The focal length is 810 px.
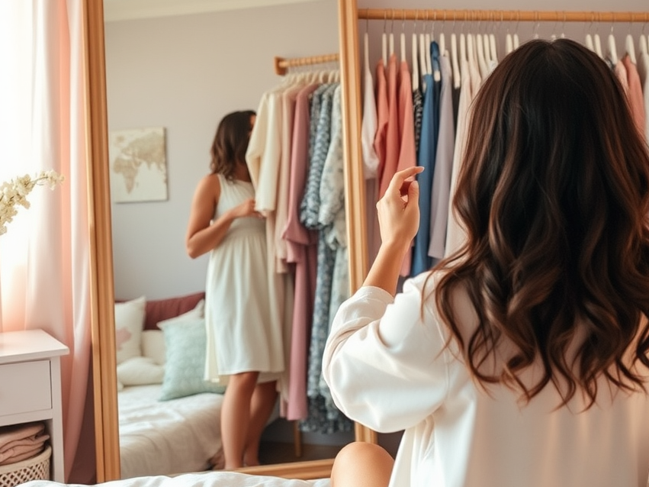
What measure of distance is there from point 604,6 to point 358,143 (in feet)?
3.90

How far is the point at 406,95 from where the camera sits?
9.54 ft

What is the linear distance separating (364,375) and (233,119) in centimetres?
178

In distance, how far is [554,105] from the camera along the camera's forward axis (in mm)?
1036

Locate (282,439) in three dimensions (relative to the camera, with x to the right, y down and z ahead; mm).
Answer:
(-150, 702, 2925)

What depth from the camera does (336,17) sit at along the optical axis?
2.84m

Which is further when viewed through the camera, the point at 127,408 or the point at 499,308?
the point at 127,408

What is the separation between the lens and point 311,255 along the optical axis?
9.54ft

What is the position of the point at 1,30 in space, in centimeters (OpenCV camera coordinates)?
(-108, -71, 272)

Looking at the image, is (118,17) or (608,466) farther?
(118,17)

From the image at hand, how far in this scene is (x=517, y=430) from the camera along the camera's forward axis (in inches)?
43.2

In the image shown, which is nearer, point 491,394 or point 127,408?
point 491,394

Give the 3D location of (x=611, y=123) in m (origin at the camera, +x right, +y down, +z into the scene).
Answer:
(0.37, -0.16, 1.05)

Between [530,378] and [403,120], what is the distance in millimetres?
1937

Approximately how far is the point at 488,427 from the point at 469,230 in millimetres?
267

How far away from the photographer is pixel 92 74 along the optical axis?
8.67 ft

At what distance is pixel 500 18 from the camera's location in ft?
9.82

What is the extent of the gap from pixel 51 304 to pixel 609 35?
228 centimetres

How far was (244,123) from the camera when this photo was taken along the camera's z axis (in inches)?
109

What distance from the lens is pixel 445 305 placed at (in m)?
1.04

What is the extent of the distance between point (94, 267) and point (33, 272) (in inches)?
8.3
